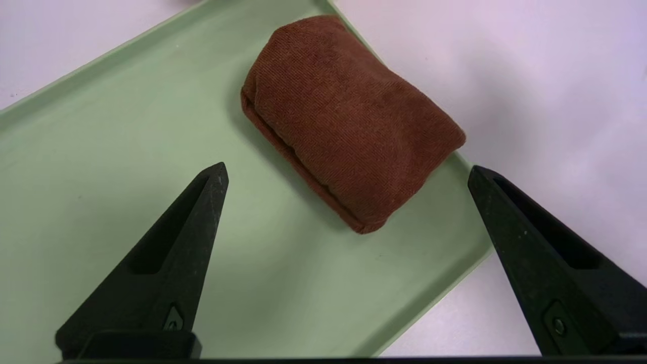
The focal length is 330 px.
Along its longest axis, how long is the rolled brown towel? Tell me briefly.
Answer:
12.0 cm.
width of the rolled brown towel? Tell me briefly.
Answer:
Looks like 8.4 cm.
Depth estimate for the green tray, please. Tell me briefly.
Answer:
22.0 cm or so.
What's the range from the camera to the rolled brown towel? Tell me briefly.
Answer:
Looks like 17.8 cm.
